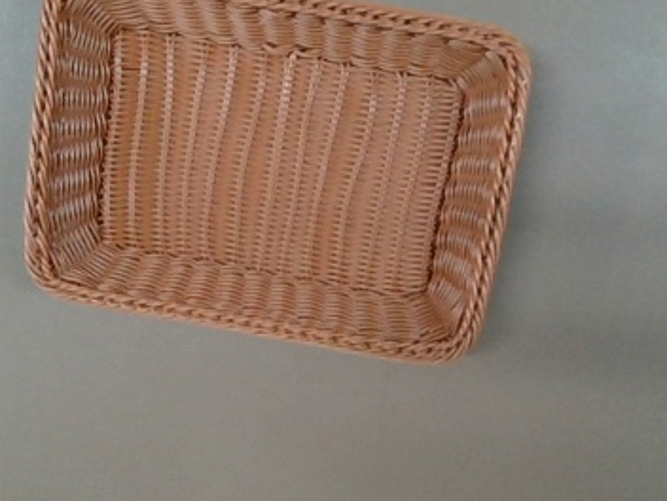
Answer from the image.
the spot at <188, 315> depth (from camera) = 54.5 cm.
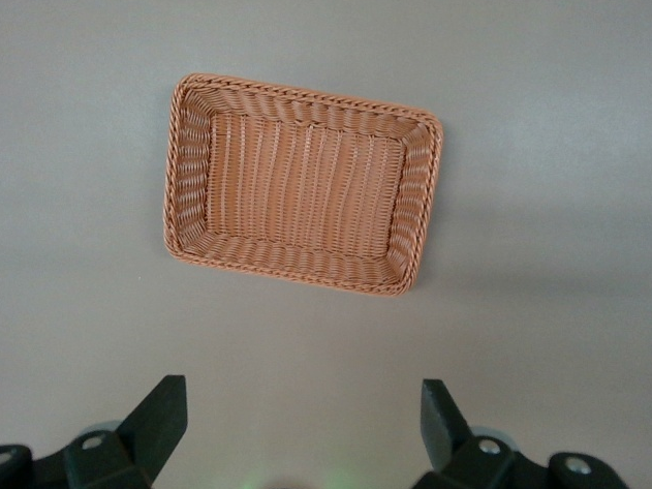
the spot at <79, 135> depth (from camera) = 57.4 cm.
